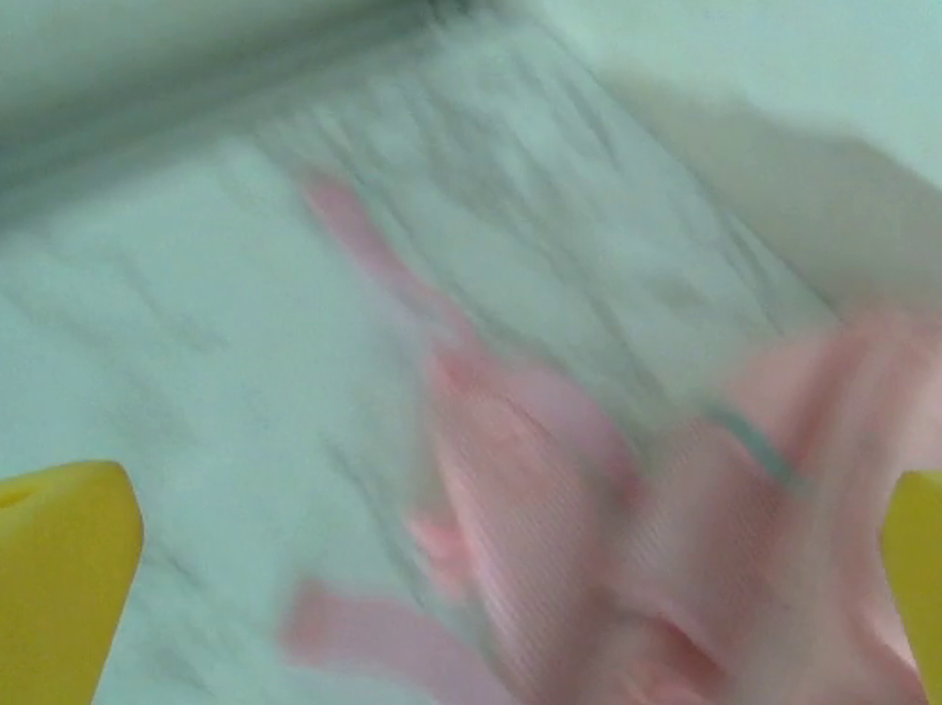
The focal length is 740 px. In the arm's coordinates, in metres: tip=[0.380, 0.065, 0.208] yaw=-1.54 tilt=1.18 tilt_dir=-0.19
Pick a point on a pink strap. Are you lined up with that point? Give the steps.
Pink strap: at (368, 635)
Going straight down, the gripper lands at: (230, 671)
Error right in the picture ≈ 0.045 m
Error up in the picture ≈ 0.015 m
Picture right, in the arm's axes = (cos(yaw), sin(yaw)) = (cos(-1.54), sin(-1.54)) = (0.031, -1.000)
Picture up, in the arm's axes = (-sin(yaw), cos(yaw)) = (1.000, 0.031)
Move = error right × picture right + error up × picture up = 0.045 × (0.031, -1.000) + 0.015 × (1.000, 0.031) = (0.016, -0.045) m
Target = tip + move = (0.380, 0.065) + (0.016, -0.045) = (0.396, 0.020) m
Distance to move = √(0.016² + (-0.045)²) = 0.048 m
Lined up (within 0.02 m)? 0.048 ≥ 0.02, so no
